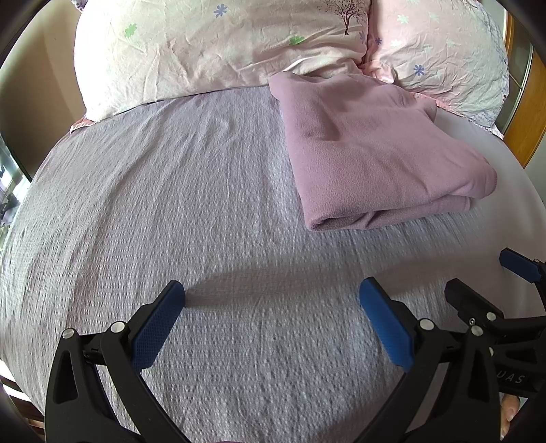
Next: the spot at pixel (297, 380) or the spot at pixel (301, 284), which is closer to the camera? the spot at pixel (297, 380)
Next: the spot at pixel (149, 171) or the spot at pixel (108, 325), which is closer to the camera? the spot at pixel (108, 325)
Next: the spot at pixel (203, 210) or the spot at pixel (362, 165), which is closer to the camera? the spot at pixel (362, 165)
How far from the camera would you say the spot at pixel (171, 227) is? roughly 14.2 centimetres
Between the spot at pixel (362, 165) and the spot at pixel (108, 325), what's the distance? roughly 20.6 centimetres
